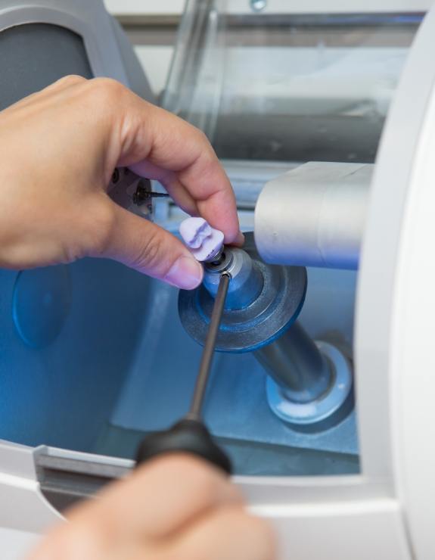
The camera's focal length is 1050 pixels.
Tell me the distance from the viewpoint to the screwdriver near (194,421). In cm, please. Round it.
45 centimeters
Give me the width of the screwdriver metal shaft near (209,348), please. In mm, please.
5 millimeters
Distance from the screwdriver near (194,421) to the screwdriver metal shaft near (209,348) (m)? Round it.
0.08 meters
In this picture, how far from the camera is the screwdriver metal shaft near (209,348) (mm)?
522 millimeters
